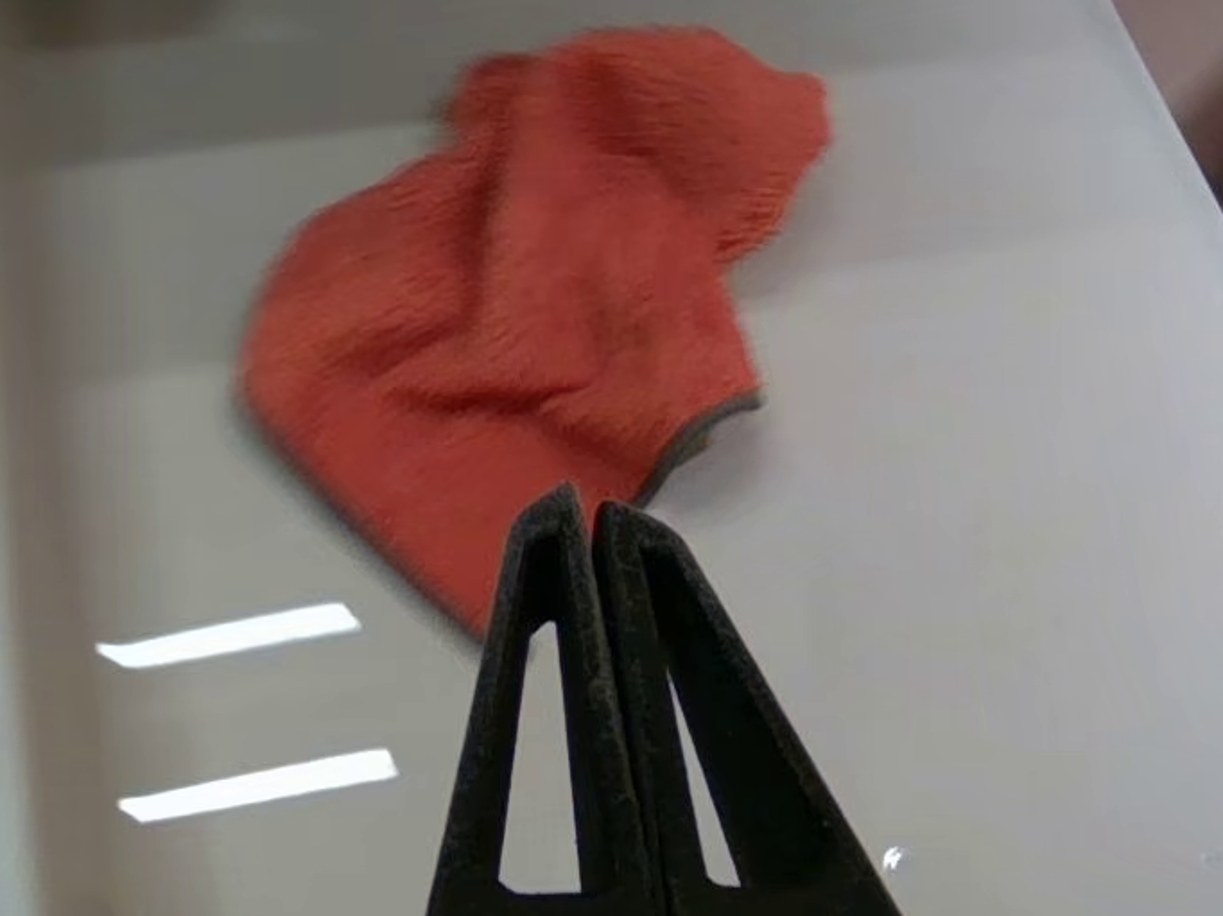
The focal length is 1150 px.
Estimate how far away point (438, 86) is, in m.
0.357
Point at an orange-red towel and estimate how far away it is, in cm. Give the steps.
Position in the image: (499, 355)
Opposite edges: (333, 500), (781, 72)
Size in the image = sqrt((781 - 333)**2 + (500 - 72)**2) = 620 px
Physical size ~ 17.2 cm
Depth = focal length * physical size / size in the image = 1150 * 17.2 / 620 = 31.9 cm
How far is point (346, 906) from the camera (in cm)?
27.9
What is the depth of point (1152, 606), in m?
0.321
